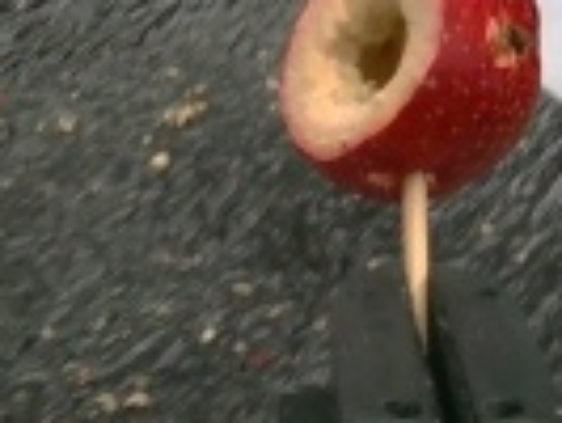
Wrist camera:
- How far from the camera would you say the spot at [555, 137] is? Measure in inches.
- around 10.0 inches
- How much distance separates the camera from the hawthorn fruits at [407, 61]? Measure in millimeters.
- around 85 millimeters
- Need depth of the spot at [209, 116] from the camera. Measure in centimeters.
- around 24.5 centimeters
